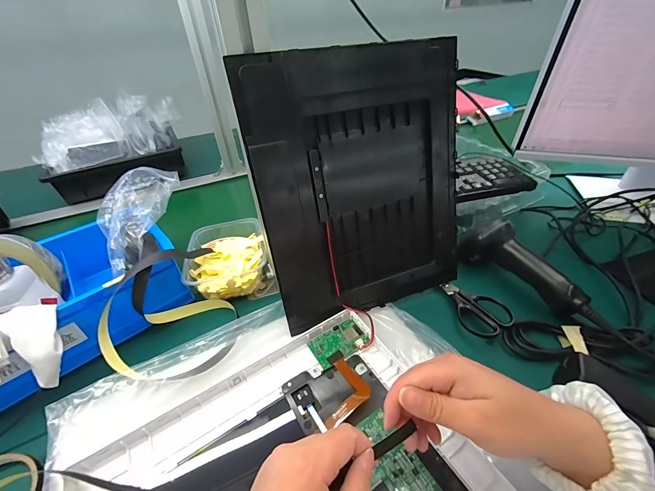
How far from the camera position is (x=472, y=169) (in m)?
0.53

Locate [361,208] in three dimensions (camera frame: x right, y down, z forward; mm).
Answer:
(38, -42, 338)

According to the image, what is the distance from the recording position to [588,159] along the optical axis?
50.4 centimetres

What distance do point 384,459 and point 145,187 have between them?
463mm

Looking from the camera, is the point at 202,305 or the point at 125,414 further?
the point at 202,305

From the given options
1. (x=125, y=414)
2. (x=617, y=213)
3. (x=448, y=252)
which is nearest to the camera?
(x=125, y=414)

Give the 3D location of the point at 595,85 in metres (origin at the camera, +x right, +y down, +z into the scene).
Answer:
(0.390, -0.233, 0.433)

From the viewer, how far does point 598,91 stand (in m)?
0.44

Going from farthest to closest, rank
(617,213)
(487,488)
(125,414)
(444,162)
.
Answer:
1. (617,213)
2. (444,162)
3. (125,414)
4. (487,488)

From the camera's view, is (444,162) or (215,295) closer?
(444,162)

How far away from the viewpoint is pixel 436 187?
36.7cm

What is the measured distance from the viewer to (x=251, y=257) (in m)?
0.45

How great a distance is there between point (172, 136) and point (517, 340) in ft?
3.05

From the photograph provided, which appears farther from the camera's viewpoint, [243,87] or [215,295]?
[215,295]

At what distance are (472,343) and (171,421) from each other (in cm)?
34.1

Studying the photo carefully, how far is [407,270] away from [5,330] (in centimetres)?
43.1

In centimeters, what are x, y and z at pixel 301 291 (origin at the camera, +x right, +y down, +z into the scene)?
(-3.0, 5.3, 34.0)

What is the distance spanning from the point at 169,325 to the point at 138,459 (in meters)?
0.15

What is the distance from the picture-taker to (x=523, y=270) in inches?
15.87

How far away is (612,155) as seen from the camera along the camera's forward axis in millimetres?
488

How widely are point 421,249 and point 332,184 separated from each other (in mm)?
155

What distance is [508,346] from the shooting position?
0.35 m

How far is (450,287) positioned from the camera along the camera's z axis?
41.8 cm
